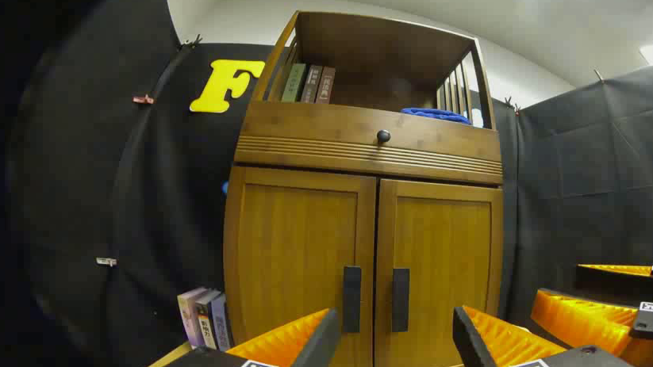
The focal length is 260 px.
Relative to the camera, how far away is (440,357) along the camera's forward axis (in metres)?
0.38

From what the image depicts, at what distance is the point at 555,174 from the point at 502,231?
81.6cm

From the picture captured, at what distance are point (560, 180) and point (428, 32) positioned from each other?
951 mm

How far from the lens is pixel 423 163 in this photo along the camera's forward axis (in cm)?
46.7

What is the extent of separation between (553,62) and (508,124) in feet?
5.77

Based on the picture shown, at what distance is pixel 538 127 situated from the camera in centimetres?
99.7

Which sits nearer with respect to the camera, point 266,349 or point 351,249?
point 266,349

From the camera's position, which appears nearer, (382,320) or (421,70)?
(382,320)

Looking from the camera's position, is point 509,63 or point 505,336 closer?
point 505,336

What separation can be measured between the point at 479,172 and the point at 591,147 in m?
0.86

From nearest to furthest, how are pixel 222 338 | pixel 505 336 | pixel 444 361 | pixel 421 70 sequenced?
1. pixel 505 336
2. pixel 444 361
3. pixel 222 338
4. pixel 421 70

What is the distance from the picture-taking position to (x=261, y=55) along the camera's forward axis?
1.09 m

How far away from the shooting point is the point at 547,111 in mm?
938

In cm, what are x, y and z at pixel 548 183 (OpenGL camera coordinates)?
(103.8, 0.6, -86.4)

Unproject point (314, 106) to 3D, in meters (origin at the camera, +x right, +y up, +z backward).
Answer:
(-0.031, 0.181, -0.512)

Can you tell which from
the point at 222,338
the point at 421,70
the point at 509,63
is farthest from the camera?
the point at 509,63

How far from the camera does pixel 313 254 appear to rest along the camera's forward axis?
0.44 meters

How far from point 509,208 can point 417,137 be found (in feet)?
3.04

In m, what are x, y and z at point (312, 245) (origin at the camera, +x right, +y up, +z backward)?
(-0.029, -0.125, -0.447)

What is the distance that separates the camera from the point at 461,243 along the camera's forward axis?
0.43 m

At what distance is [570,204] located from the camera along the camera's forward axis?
71.3 centimetres

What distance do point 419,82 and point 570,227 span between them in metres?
0.99

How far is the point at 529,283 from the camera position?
80.6cm
